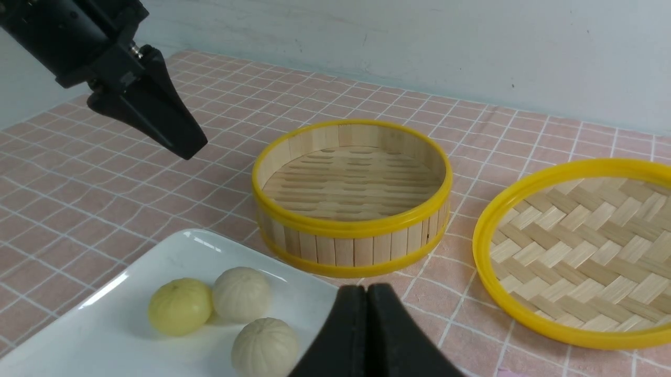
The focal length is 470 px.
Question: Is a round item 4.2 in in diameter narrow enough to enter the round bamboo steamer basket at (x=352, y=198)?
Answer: yes

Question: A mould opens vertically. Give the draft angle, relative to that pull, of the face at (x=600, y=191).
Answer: 52°

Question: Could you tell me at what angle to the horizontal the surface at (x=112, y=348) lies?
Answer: 2°

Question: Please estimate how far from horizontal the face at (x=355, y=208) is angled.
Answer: 7°

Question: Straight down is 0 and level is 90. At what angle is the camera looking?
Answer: 55°

